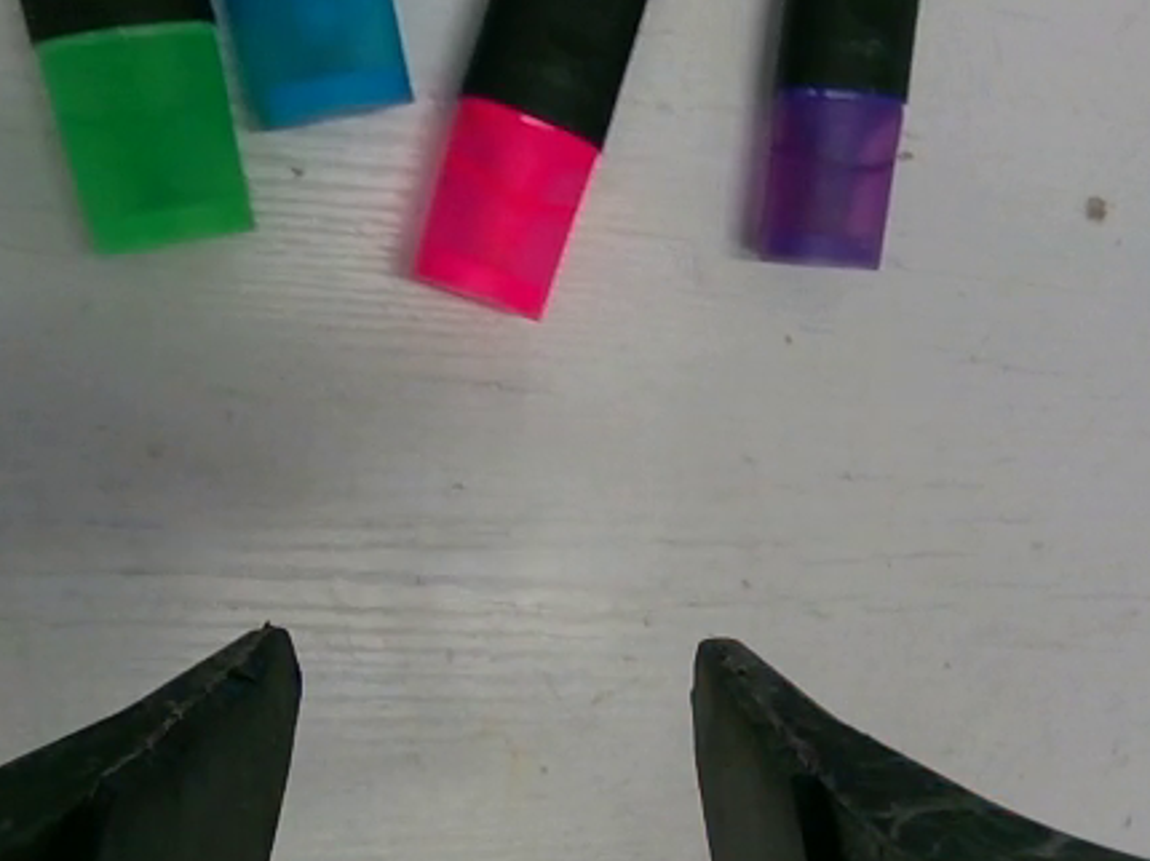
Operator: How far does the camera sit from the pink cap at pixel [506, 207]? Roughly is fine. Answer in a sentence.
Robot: I'd say 181 mm.
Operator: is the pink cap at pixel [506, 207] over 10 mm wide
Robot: yes
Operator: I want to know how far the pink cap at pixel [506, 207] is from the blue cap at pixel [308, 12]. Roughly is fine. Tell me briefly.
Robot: Approximately 43 mm.
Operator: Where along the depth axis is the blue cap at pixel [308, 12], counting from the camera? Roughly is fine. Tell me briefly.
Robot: Depth: 161 mm.
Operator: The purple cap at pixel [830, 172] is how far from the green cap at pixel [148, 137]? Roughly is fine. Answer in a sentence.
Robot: My estimate is 122 mm.
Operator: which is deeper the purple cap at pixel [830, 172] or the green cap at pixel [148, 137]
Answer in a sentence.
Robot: The farther one is the purple cap.
